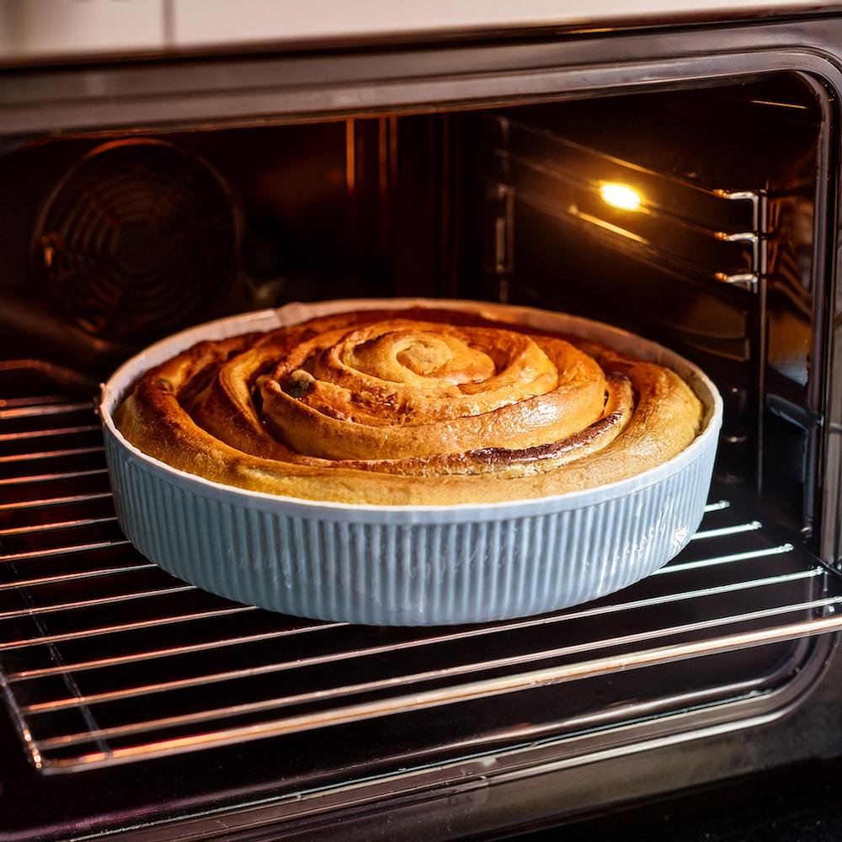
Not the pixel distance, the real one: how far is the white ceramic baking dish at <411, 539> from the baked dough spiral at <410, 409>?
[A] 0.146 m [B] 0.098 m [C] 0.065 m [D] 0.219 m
[B]
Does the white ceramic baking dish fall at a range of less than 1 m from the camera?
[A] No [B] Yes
[B]
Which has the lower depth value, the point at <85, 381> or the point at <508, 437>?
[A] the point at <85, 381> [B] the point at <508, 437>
[B]
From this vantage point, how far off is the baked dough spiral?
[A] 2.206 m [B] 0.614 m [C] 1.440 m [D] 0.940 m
[D]
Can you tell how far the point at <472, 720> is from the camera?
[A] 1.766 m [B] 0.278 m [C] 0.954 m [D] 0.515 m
[C]
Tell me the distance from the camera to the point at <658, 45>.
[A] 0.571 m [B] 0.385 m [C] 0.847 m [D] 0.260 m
[C]
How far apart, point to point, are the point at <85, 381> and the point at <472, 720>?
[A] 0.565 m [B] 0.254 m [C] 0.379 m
[C]
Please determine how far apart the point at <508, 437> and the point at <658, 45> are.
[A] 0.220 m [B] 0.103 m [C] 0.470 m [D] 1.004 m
[A]
